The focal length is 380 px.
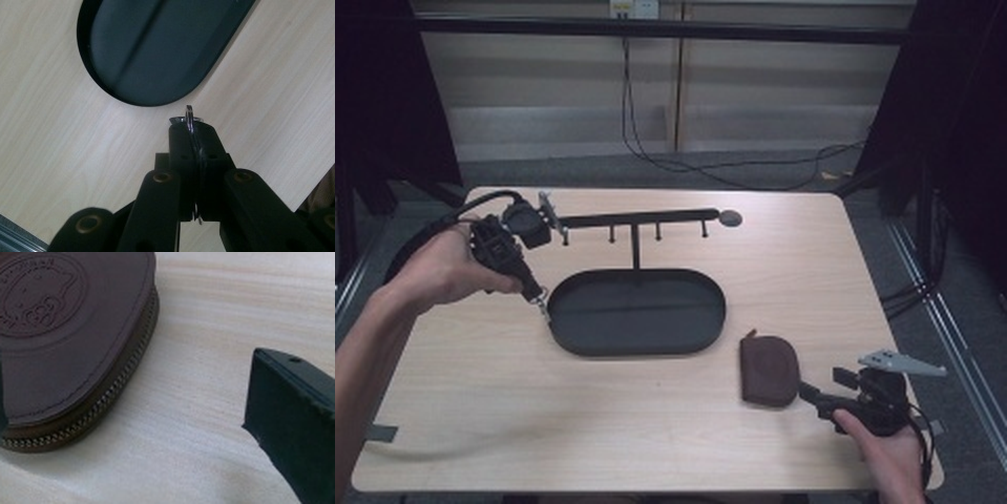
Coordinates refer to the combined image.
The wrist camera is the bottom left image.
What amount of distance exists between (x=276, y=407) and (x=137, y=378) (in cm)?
7.8

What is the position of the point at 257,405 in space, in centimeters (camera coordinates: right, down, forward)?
(2.2, 0.7, 10.1)

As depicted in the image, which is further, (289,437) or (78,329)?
(78,329)

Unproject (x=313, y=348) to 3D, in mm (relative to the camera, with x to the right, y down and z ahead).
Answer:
(57, -12, 164)

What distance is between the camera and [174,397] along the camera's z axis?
0.514 ft

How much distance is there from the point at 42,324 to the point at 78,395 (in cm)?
3.7

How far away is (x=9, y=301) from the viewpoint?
15.0 centimetres

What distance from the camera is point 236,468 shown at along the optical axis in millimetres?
143

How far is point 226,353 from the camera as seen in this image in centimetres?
16.5

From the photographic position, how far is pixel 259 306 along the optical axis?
0.574 ft

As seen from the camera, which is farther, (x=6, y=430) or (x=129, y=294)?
(x=129, y=294)

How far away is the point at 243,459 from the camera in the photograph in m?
0.145

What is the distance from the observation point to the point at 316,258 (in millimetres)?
185

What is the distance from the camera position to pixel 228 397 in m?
0.156

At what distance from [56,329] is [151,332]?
0.043 m

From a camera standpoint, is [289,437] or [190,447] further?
[190,447]

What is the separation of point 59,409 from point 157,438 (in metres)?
0.041

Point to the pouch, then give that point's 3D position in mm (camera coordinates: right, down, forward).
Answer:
(61, 313), at (-42, -26, 146)
